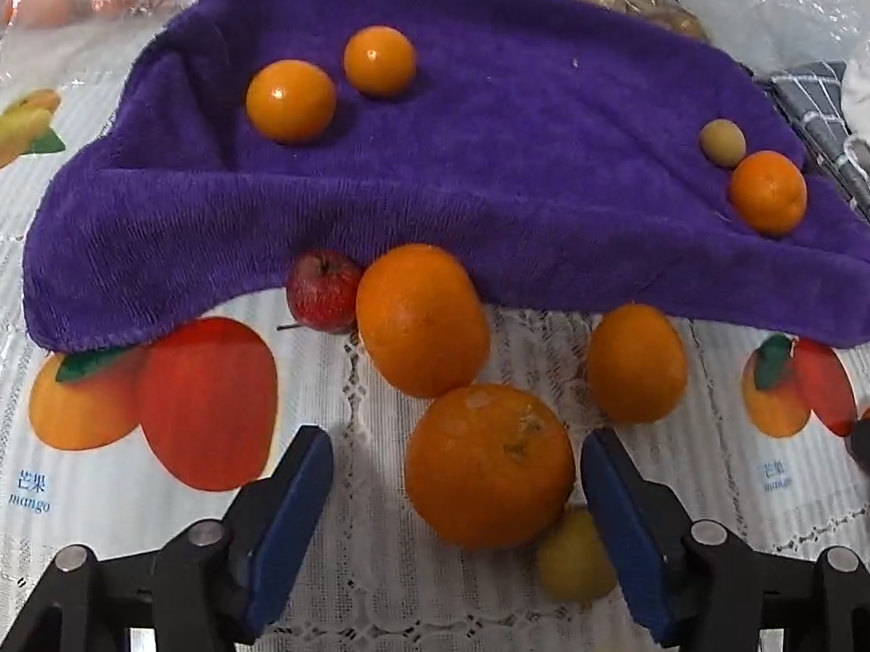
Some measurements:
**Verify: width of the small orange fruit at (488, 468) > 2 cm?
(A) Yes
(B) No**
(A)

